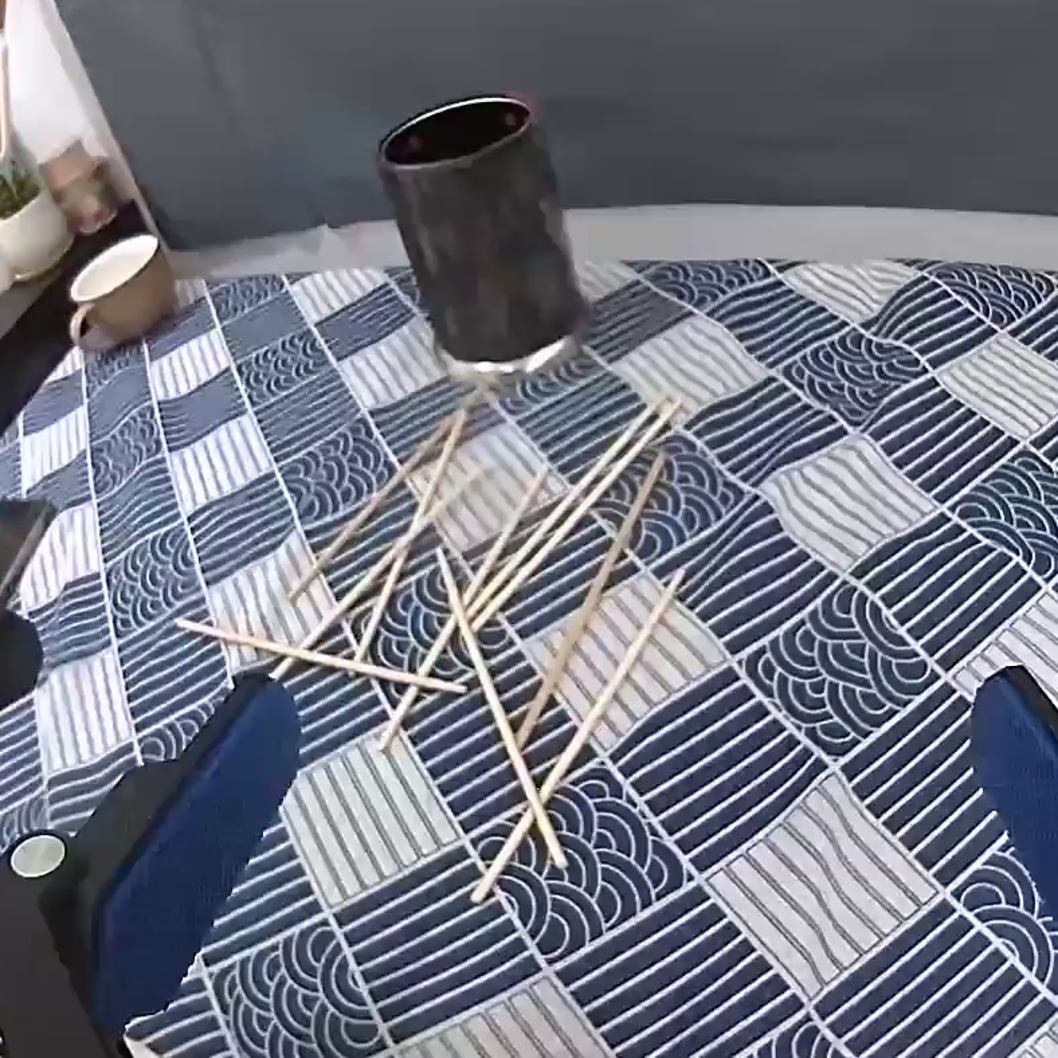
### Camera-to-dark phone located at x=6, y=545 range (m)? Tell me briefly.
Maybe 0.495 m.

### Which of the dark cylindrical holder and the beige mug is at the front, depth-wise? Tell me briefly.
The dark cylindrical holder is the nearer one.

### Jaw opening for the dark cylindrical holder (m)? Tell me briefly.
Something like 0.099 m.

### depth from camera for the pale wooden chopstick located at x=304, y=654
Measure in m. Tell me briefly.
Looks like 0.404 m.

